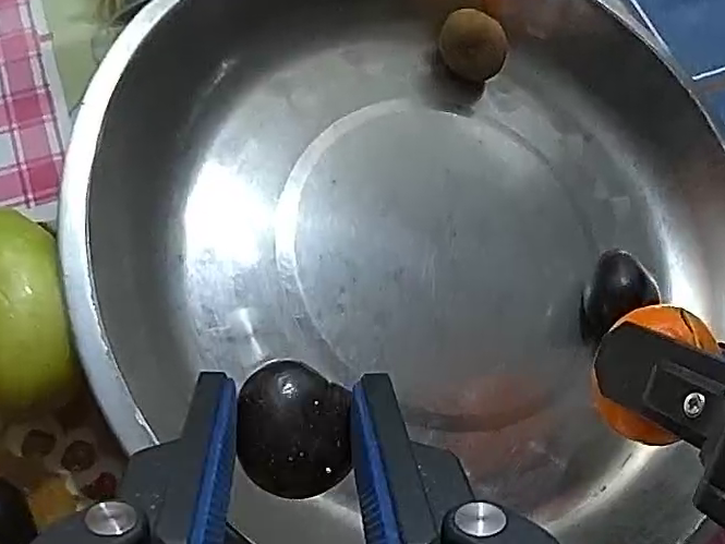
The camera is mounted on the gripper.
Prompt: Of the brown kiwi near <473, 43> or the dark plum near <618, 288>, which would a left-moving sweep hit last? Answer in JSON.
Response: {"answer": "the brown kiwi"}

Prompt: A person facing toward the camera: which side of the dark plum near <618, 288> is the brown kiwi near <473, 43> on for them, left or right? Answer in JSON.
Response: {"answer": "right"}

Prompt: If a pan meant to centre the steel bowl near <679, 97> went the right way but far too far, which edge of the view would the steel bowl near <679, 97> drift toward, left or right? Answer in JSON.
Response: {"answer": "left"}

